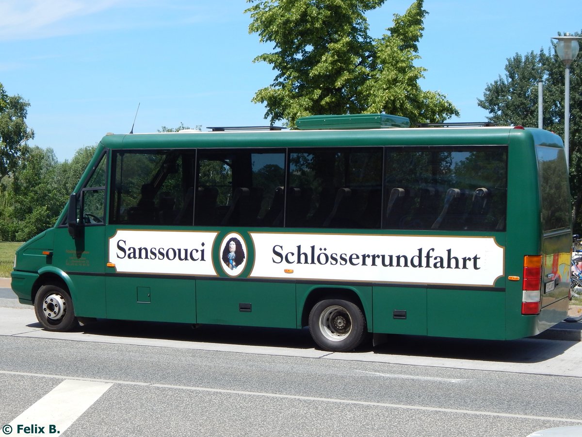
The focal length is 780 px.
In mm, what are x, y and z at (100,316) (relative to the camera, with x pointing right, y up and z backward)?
(-2707, -1390, -11094)

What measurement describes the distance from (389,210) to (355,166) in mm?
721

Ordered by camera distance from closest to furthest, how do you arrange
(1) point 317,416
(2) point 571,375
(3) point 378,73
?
1. (1) point 317,416
2. (2) point 571,375
3. (3) point 378,73

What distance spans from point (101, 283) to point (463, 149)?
5.38m

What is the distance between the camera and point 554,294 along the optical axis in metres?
9.75

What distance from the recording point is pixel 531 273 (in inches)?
352

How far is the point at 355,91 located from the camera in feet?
82.5

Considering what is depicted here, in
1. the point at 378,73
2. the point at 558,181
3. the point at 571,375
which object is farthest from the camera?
the point at 378,73

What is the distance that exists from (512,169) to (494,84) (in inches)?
1785

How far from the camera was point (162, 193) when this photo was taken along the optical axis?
10.8m

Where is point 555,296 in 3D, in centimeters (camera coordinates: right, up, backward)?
(332, -98, -981)

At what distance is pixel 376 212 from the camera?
9.69m

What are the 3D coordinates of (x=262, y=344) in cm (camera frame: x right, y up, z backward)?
(-40, -174, -1079)

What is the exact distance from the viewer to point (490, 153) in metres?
9.21

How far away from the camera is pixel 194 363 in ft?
29.9

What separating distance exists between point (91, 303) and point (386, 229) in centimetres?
446

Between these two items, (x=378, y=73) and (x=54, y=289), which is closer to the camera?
(x=54, y=289)

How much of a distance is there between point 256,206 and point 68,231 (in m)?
2.99

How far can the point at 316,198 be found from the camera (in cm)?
998

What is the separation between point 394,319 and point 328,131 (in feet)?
8.34

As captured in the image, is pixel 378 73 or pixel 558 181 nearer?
pixel 558 181

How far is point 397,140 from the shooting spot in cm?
965

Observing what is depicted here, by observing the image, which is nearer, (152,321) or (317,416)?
(317,416)
